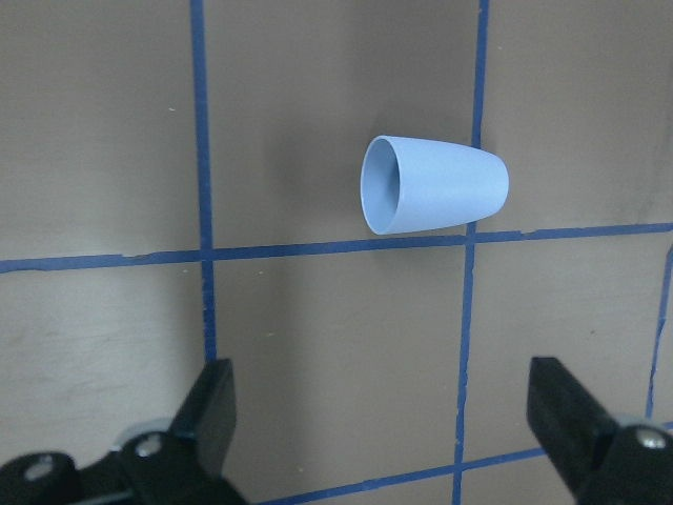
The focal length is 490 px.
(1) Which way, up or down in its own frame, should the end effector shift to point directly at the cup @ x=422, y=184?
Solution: up
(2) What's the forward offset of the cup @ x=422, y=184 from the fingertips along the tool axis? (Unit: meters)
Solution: 0.221
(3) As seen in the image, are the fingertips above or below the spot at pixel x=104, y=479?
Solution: above
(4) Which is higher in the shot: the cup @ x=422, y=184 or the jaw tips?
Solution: the cup @ x=422, y=184
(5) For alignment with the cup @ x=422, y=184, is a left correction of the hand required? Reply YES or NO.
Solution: NO
